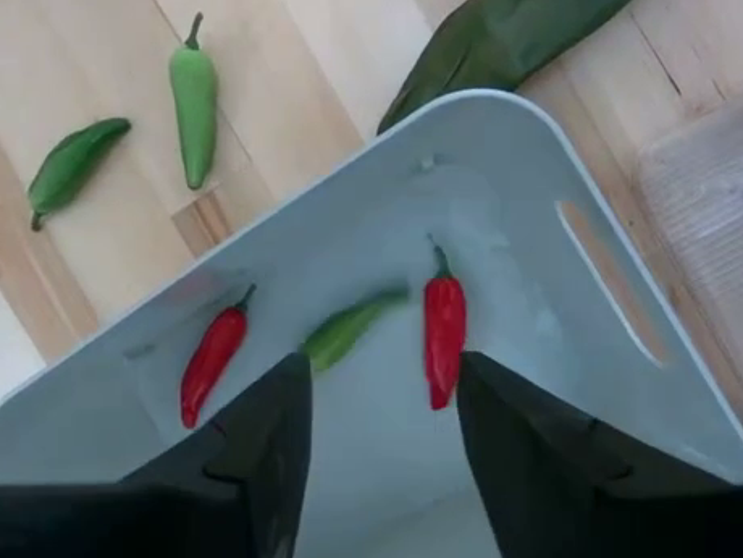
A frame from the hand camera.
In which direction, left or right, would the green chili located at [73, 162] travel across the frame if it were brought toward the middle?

Right.

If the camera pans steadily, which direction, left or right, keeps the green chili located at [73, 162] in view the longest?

Left.

